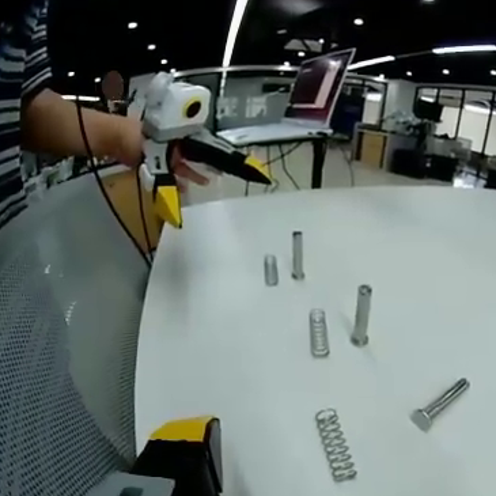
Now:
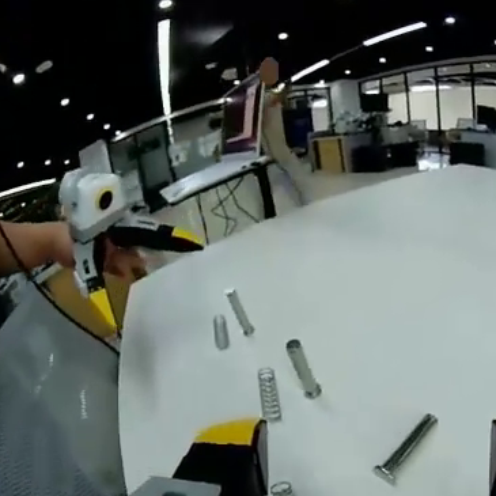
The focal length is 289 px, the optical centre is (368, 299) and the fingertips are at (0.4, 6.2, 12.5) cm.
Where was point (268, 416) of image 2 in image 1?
[316, 352]
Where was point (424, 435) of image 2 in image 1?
[457, 396]
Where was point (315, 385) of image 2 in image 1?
[364, 335]
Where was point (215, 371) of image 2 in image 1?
[260, 305]
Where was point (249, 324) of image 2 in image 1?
[301, 269]
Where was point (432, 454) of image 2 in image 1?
[460, 413]
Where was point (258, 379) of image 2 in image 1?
[309, 319]
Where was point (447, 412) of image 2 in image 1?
[475, 383]
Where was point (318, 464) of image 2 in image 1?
[359, 402]
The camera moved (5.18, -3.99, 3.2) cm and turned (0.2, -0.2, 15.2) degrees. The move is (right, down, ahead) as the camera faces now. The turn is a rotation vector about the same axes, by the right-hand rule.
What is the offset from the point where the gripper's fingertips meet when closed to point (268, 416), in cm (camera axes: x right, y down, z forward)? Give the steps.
Match in image 1: (316, 352)
Lens distortion: too large to triangulate
Depth by eye ≈ 21.7 cm
Right of the camera ≈ -8.3 cm
Down from the camera ≈ 9.8 cm
Offset = (right, down, depth) − fingertips = (-8.3, 9.8, 21.7) − (0.4, 6.2, 12.5) = (-8.7, 3.6, 9.2) cm
Between the fingers? no
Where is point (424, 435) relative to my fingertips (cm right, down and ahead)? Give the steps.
Match in image 1: (457, 396)
Lens distortion: too large to triangulate
Depth by eye ≈ 18.9 cm
Right of the camera ≈ 4.0 cm
Down from the camera ≈ 9.8 cm
Offset = (right, down, depth) − fingertips = (4.0, 9.8, 18.9) − (0.4, 6.2, 12.5) = (3.6, 3.6, 6.4) cm
Between the fingers? no
